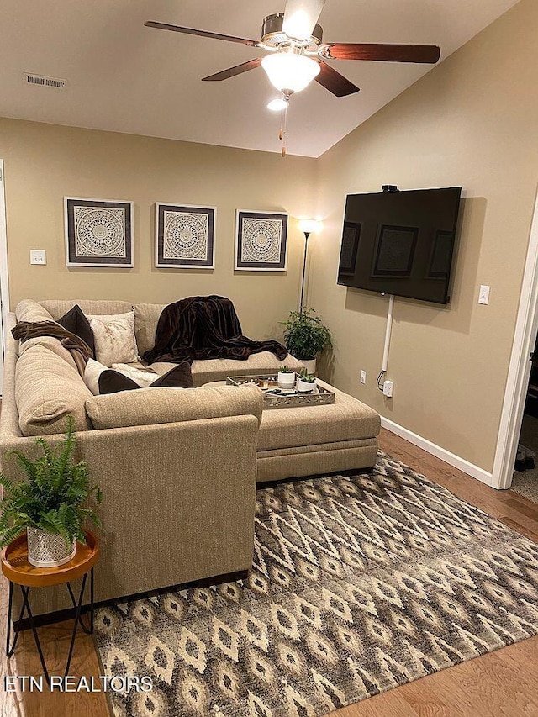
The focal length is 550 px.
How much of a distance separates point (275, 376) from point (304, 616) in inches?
82.0

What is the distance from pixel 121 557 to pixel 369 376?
317 centimetres

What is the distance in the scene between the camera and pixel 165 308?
4.94 m

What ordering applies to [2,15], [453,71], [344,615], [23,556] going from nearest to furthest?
1. [23,556]
2. [344,615]
3. [2,15]
4. [453,71]

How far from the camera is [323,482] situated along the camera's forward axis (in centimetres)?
356

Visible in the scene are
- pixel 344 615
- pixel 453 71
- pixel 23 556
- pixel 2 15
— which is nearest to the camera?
pixel 23 556

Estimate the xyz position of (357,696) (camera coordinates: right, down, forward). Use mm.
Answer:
(304, 1160, 1897)

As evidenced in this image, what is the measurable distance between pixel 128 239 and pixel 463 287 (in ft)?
9.61

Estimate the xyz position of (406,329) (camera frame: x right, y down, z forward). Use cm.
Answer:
(109, -23, 439)

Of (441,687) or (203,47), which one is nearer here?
(441,687)

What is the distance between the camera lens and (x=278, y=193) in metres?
5.59

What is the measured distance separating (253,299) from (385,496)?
283cm

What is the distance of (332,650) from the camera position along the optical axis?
2100mm

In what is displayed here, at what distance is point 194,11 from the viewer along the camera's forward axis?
315 cm

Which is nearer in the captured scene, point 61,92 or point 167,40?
point 167,40

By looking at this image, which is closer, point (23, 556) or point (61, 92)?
point (23, 556)

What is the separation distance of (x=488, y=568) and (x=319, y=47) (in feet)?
8.41

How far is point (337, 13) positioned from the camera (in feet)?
10.8

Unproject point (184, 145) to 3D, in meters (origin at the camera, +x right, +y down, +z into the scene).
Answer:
(-0.78, -1.96, 5.08)

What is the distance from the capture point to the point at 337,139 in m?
5.20

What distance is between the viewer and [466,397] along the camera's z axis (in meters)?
3.83

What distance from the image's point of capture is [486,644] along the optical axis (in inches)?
86.4

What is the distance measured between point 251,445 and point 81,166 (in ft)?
11.5
